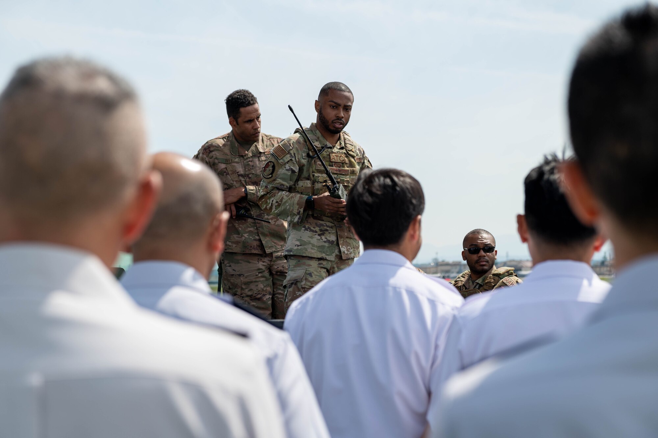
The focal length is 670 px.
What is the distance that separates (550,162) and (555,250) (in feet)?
1.40

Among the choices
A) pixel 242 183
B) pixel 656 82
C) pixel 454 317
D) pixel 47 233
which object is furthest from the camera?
pixel 242 183

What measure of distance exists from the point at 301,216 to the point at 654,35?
16.0ft

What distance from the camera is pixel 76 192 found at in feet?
3.36

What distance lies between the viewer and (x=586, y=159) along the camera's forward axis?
0.96 m

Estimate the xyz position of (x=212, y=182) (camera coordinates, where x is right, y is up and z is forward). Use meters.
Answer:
(-0.37, 0.11, 2.11)

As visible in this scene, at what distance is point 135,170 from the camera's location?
3.64ft

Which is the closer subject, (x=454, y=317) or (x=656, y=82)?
(x=656, y=82)

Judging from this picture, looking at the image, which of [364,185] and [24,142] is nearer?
[24,142]

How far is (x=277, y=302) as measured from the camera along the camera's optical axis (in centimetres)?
673

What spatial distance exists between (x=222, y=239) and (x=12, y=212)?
1213 millimetres

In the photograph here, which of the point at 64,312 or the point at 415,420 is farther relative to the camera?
the point at 415,420

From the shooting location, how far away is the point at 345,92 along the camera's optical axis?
600 centimetres

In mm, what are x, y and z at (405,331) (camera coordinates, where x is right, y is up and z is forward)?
(296, -434, 2566)

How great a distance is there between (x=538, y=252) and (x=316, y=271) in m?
3.28

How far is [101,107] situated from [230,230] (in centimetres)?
570

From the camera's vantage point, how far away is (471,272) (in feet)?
24.5

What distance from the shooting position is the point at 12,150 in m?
1.01

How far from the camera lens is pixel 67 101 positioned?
1.03 m

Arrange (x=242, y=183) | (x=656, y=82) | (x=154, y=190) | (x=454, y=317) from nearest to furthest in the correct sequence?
(x=656, y=82) < (x=154, y=190) < (x=454, y=317) < (x=242, y=183)

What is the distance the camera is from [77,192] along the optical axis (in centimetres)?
103

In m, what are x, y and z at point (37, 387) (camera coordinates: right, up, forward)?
(-0.40, -0.23, 0.92)

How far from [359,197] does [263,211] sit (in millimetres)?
3809
